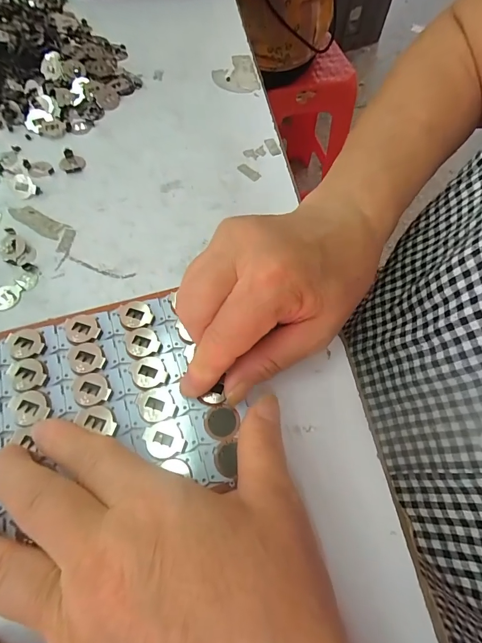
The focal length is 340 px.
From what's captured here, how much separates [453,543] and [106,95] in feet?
1.298

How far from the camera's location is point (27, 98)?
271 millimetres

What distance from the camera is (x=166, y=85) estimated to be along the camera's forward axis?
30.6 cm

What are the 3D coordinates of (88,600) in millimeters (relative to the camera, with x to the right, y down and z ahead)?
(-48, 87, 106)

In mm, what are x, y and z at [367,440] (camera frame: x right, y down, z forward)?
(65, 61, 176)

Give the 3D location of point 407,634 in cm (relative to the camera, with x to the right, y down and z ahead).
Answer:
(7.0, 13.1, 14.3)

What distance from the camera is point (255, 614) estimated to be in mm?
94

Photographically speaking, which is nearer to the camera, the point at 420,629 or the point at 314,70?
the point at 420,629

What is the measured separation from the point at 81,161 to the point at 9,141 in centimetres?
6.0

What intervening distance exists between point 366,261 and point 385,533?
12.9cm

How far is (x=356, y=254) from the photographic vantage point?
0.165m

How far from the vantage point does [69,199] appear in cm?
24.1

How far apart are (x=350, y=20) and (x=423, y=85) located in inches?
74.02

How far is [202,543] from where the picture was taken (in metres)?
0.109

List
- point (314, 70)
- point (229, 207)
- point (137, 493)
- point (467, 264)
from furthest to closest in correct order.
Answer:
1. point (314, 70)
2. point (229, 207)
3. point (467, 264)
4. point (137, 493)

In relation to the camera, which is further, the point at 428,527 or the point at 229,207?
the point at 229,207

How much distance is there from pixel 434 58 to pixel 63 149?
276mm

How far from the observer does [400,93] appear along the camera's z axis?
0.236 metres

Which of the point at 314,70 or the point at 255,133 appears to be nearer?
the point at 255,133

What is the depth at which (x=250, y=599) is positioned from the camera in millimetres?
97

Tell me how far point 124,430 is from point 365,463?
12.2 cm

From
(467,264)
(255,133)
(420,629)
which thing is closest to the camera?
(420,629)

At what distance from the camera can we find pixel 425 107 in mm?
226
